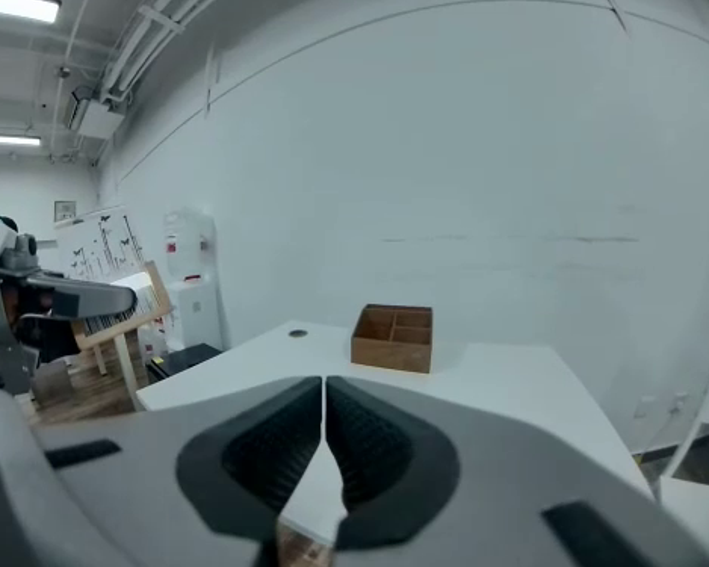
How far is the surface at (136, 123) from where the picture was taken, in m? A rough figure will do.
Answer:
Roughly 1.78 m.
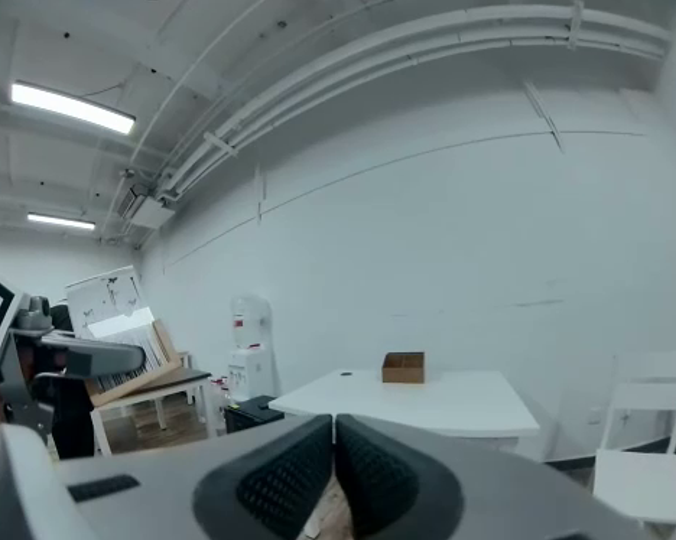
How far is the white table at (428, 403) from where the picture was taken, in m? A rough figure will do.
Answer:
Roughly 0.65 m.
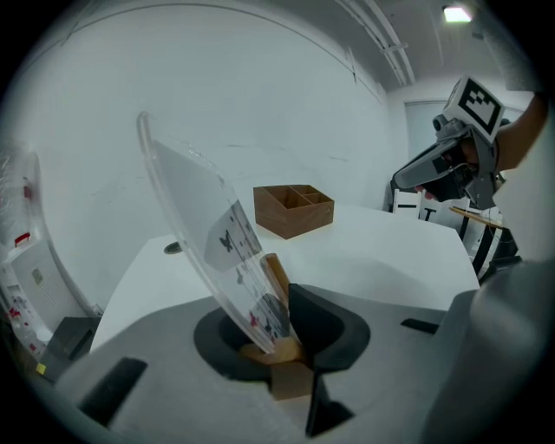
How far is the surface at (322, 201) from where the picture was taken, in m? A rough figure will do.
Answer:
Roughly 0.42 m.
